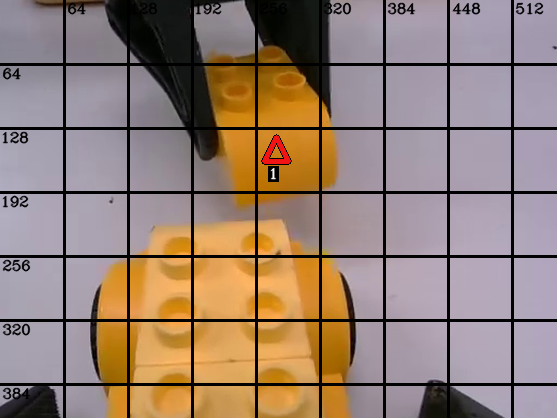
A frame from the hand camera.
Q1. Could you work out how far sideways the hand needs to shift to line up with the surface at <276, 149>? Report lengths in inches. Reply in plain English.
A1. Estimate: 0.4 in right.

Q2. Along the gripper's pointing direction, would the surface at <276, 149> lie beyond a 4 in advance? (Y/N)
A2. N

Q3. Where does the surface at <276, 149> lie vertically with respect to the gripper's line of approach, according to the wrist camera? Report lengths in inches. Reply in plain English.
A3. Moving 1.8 in up aligns it.

